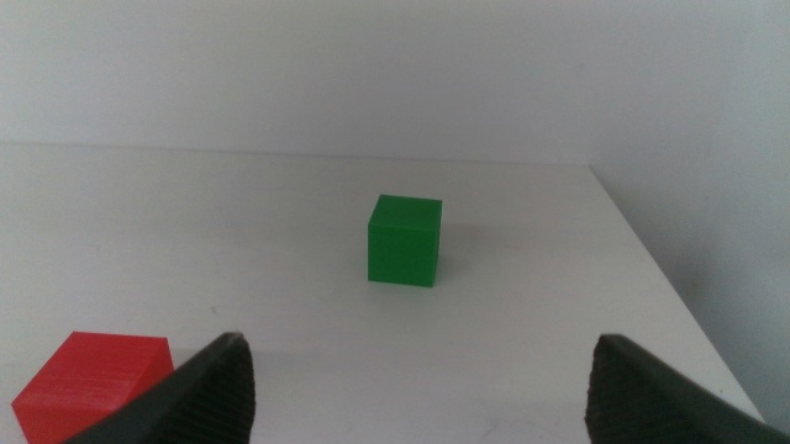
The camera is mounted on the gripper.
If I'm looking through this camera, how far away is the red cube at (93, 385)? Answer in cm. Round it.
Depth: 27 centimeters.

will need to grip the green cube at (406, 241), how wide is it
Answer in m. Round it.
0.05 meters or so.

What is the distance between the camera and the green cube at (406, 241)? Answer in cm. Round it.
About 41 centimeters from the camera.

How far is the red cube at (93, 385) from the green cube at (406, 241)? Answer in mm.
220 millimeters

